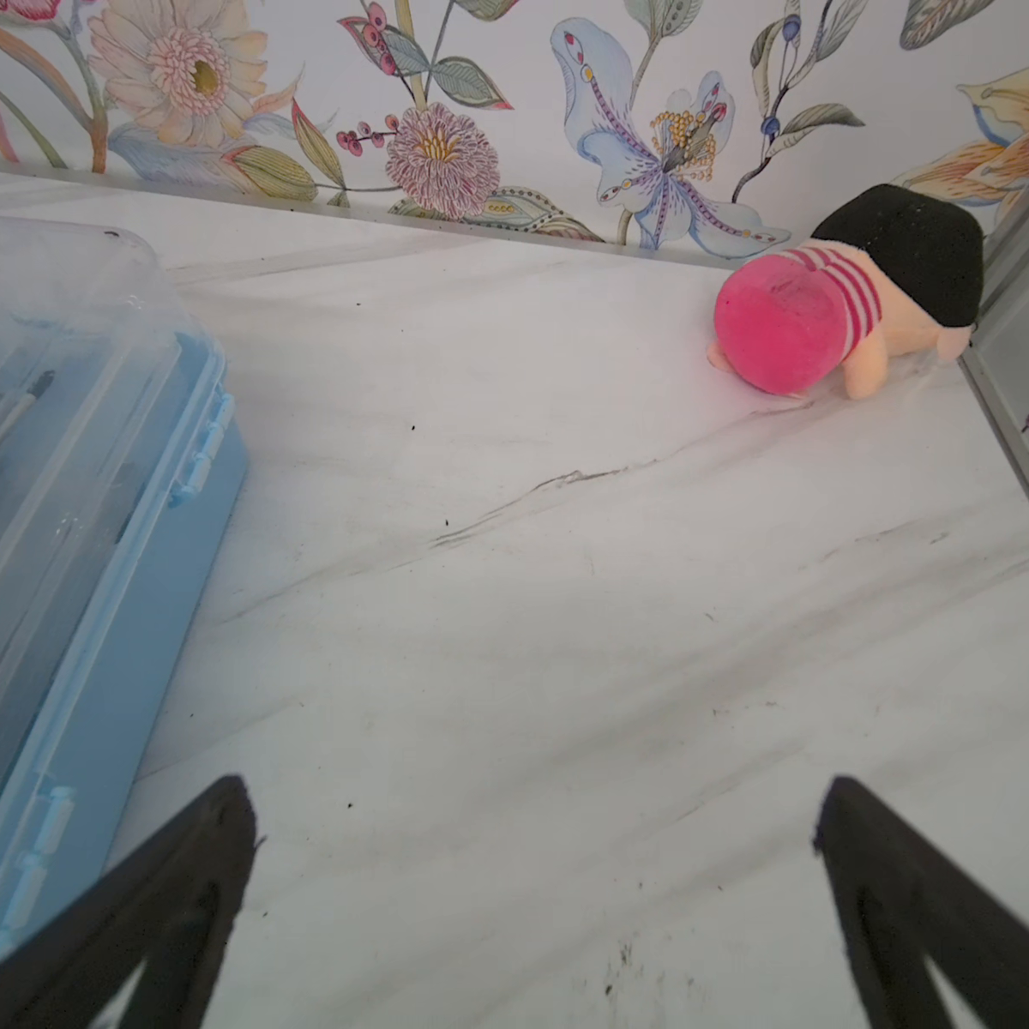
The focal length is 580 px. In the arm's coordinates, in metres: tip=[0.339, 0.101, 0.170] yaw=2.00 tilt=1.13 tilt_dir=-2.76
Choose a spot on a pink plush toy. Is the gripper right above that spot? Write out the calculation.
Pink plush toy: at (842, 302)
Going straight down, the gripper lands at: (488, 902)
Gap right in the image ≈ 0.201 m
Gap up in the image ≈ 0.274 m
Image right, in the arm's axes = (cos(yaw), sin(yaw)) = (cos(2.00), sin(2.00)) = (-0.416, 0.909)
Image up, in the arm's axes = (-sin(yaw), cos(yaw)) = (-0.909, -0.416)
Move = gap right × image right + gap up × image up = 0.201 × (-0.416, 0.909) + 0.274 × (-0.909, -0.416) = (-0.333, 0.069) m
Goal = tip + move = (0.339, 0.101) + (-0.333, 0.069) = (0.006, 0.170) m
Length of the move = √((-0.333)² + 0.069²) = 0.340 m
Lined up (within 0.02 m)? 0.340 ≥ 0.02, so no
